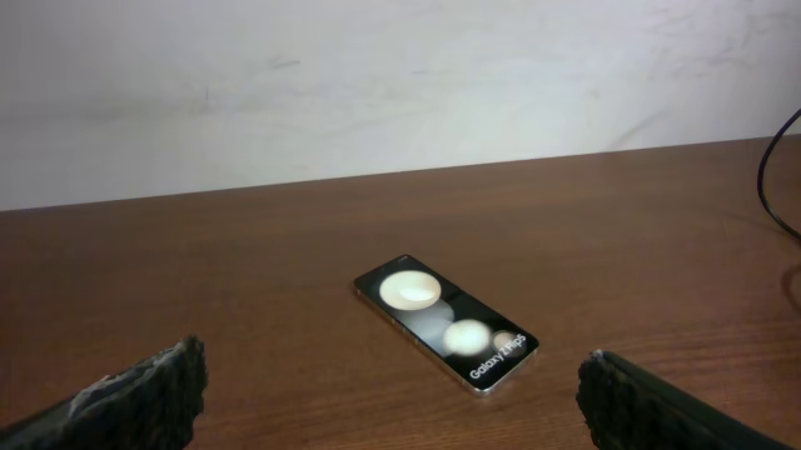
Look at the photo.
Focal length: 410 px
> Q: lateral offset of the phone from the end effector's fingertips.
2.2 inches to the right
> How far is the phone in front of your fingers, counting only the direction they point?
Around 6.9 inches
